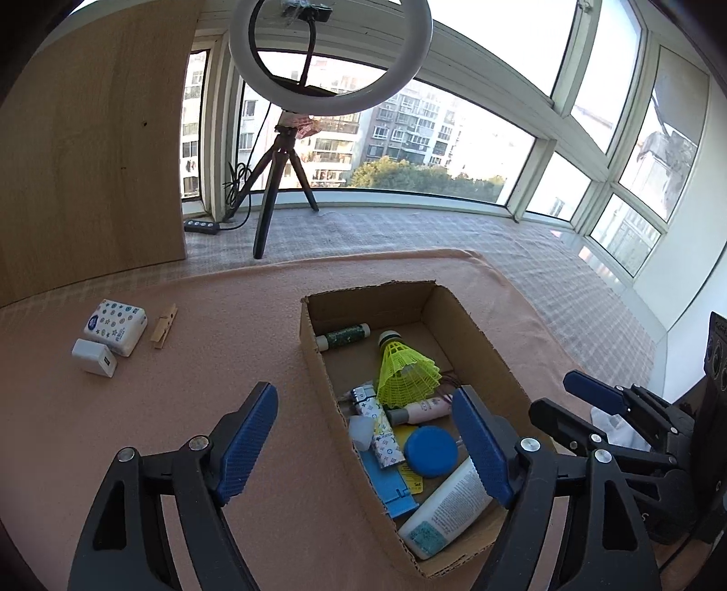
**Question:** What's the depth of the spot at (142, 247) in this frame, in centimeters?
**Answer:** 30.0 cm

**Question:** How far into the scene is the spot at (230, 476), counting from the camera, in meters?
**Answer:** 0.064 m

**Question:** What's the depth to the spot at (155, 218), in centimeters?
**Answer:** 29.1 cm

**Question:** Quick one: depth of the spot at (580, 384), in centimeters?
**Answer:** 15.7 cm

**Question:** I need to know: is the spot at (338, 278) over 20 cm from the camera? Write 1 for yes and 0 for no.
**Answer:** 1

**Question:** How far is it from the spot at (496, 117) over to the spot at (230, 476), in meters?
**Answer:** 0.850 m

